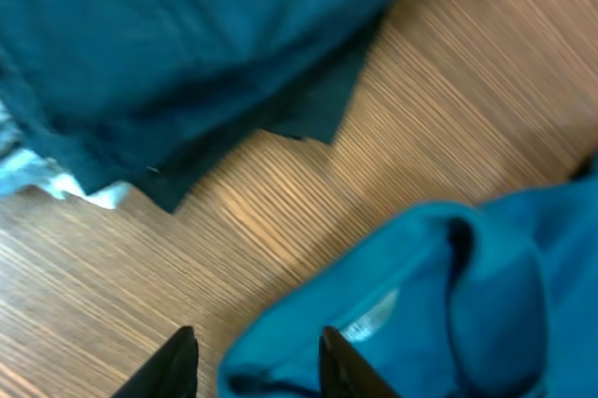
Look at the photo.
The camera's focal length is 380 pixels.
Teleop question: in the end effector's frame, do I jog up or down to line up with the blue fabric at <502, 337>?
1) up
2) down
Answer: 2)
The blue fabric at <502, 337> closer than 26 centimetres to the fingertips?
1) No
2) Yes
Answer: 2)
